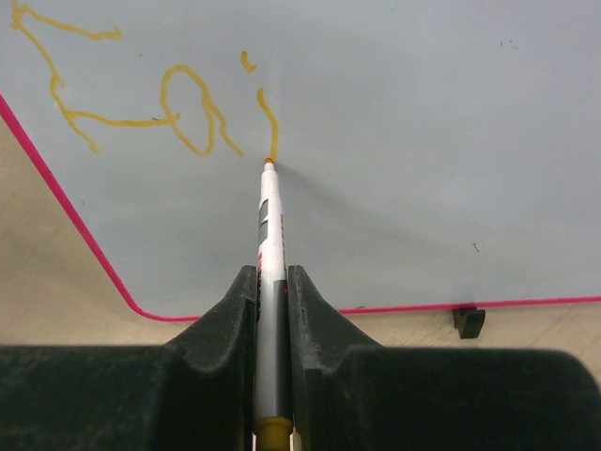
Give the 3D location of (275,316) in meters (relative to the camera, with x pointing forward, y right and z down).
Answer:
(0.116, -0.007, 0.026)

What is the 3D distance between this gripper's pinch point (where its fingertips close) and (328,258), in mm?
110

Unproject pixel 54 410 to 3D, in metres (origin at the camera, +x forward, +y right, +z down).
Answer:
(0.030, -0.019, 0.014)

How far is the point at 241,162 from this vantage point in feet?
0.649

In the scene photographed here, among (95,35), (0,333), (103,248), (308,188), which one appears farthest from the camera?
(0,333)

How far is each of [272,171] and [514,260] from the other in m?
0.174

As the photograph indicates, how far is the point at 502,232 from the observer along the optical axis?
0.802ft

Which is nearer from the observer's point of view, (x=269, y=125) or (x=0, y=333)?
(x=269, y=125)

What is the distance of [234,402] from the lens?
67 mm

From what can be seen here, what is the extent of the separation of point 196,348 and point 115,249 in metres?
0.193

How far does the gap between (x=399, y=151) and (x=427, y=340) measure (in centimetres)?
18.5

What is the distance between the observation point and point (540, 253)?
262mm

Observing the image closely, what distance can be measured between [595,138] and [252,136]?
0.160 meters

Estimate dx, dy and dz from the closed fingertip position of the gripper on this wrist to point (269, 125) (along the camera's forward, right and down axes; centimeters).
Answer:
(3.4, -0.4, -6.3)

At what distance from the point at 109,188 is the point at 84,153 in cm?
2.3

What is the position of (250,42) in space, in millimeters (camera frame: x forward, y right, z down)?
(156, -19, -70)

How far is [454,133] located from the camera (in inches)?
7.54

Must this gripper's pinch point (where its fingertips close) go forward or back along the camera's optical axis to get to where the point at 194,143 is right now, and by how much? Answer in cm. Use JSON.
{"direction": "forward", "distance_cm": 4.0}

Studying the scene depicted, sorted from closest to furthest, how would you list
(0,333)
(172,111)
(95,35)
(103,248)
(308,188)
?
1. (95,35)
2. (172,111)
3. (308,188)
4. (103,248)
5. (0,333)

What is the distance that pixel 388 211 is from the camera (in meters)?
0.227

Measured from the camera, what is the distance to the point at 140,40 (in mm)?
154

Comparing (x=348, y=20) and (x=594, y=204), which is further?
(x=594, y=204)

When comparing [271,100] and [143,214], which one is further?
[143,214]

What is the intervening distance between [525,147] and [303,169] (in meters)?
0.106

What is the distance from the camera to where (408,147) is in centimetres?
19.6

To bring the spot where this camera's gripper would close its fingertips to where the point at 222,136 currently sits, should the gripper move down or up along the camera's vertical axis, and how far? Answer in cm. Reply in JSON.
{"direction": "up", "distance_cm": 5.9}

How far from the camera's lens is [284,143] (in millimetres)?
191
